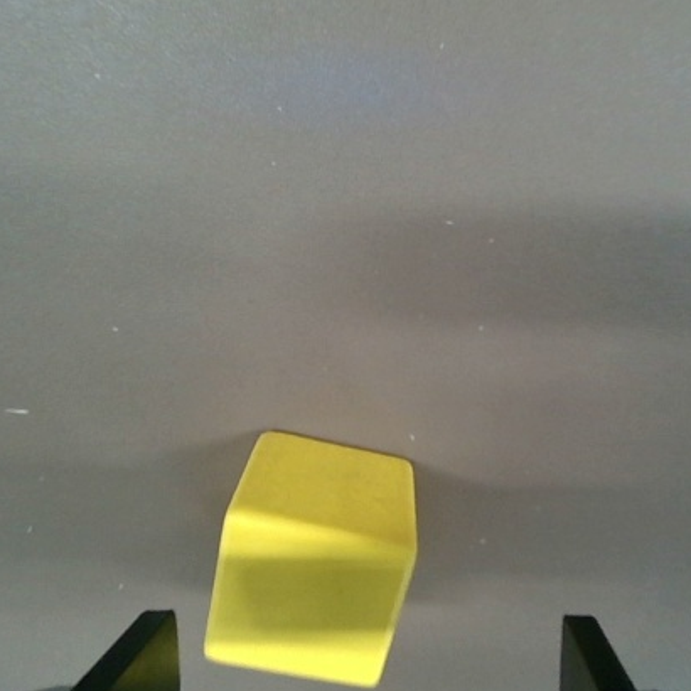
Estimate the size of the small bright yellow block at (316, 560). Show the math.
True size ≈ 6.4 cm
Endpoints: (297, 675), (335, 446)
Size in pixels = √((335 − 297)² + (675 − 446)²) = 232 px
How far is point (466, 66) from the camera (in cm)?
16.4
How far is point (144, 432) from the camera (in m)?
0.20
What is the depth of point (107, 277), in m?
0.18
